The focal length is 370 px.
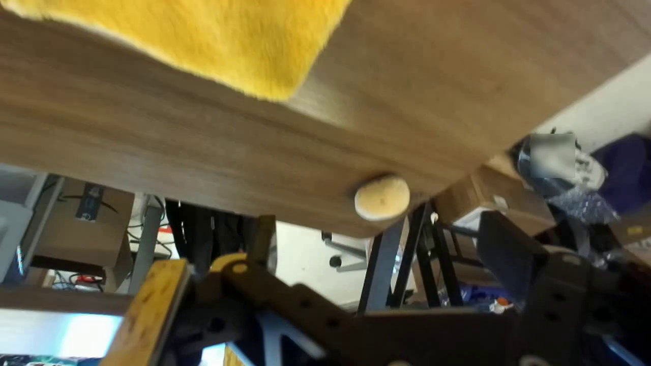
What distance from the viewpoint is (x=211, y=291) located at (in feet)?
0.359

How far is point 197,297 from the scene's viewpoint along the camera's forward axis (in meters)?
0.107

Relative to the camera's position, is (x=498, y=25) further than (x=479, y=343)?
Yes

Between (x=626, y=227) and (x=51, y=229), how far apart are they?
7.502ft

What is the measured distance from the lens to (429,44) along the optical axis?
0.232 m

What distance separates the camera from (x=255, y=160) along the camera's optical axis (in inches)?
12.85

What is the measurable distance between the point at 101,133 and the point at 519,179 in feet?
5.202

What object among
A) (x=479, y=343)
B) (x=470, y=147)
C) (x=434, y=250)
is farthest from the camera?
(x=434, y=250)

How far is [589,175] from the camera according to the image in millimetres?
1475

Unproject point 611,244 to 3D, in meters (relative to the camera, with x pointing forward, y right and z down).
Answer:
(1.664, 1.270, 0.267)

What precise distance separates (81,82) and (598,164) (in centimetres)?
177.2

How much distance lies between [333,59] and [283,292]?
0.588 ft

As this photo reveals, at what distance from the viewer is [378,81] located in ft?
0.839

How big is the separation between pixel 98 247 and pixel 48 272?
17.3 centimetres

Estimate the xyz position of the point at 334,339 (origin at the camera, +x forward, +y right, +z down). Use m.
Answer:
(0.078, 0.002, 0.033)

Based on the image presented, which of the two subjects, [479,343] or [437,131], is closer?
[479,343]

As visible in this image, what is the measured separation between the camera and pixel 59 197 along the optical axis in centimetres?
137.4

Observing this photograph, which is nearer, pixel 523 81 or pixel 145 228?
pixel 523 81

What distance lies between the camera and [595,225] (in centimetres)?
171.5

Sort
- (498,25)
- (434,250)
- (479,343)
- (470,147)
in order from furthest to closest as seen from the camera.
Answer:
(434,250) → (470,147) → (498,25) → (479,343)

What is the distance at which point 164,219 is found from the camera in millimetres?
1626

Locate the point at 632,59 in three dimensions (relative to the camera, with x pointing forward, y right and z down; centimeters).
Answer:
(24.5, 20.0, -8.2)

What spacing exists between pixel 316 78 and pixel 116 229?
1468 millimetres
